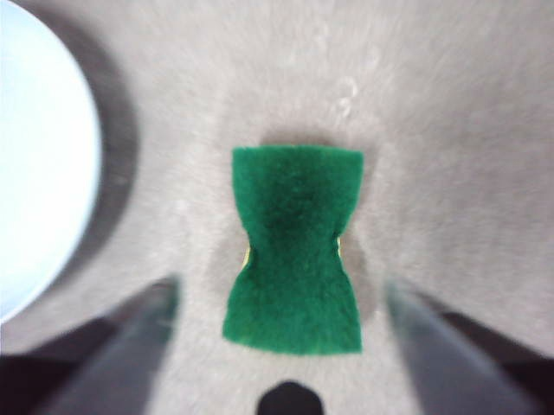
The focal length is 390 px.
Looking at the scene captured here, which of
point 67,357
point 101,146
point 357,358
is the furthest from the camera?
point 101,146

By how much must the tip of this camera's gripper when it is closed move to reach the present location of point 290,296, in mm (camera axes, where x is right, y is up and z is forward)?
(3, -17, 50)

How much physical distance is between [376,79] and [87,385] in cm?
20.7

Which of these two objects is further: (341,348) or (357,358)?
(357,358)

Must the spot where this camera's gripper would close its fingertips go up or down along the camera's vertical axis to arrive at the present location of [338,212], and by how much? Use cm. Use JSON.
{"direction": "up", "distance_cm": 2.3}

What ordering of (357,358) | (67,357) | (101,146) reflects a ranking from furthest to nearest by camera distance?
(101,146) → (357,358) → (67,357)

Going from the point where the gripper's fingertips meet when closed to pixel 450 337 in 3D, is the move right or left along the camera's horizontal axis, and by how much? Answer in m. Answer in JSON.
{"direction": "right", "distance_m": 0.039}

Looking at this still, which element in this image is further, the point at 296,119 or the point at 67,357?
the point at 296,119

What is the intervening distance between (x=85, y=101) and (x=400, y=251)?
7.46 inches

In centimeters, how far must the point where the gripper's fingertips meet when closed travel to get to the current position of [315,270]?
5.4

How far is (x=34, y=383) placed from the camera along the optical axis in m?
0.064

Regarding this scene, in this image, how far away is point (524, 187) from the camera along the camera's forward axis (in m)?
0.217

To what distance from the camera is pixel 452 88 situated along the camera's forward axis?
0.225 metres

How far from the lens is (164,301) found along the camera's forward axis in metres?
0.112

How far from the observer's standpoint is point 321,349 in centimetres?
18.2

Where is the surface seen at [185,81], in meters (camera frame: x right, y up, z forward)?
(-0.059, 0.075, 0.235)

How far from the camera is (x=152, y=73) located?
236 millimetres

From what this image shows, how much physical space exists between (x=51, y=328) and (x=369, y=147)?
0.687 feet

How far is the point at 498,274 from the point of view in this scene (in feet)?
0.697

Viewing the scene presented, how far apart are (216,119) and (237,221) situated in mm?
62

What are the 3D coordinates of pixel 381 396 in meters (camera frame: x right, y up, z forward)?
(0.052, -0.101, 0.208)

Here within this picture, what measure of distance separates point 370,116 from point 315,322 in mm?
121

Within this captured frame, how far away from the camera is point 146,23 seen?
23.9 cm

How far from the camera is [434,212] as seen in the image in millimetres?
218

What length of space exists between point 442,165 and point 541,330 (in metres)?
0.102

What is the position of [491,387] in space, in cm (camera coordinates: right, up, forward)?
(4.2, -3.7, 7.9)
